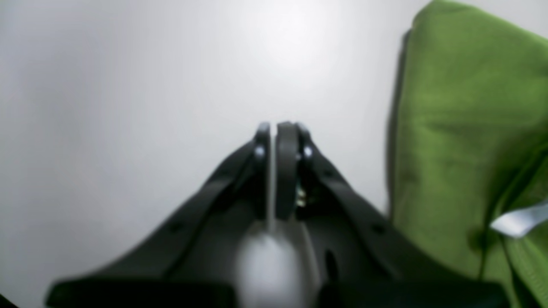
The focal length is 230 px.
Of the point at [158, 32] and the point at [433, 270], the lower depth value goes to the point at [433, 270].
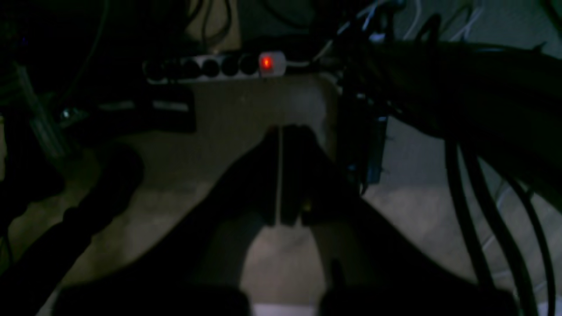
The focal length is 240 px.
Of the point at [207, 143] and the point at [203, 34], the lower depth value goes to the point at [203, 34].
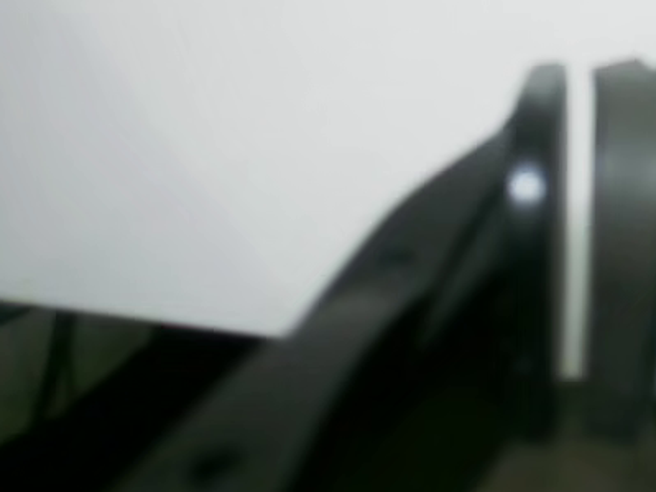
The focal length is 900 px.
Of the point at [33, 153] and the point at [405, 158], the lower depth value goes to the point at [405, 158].
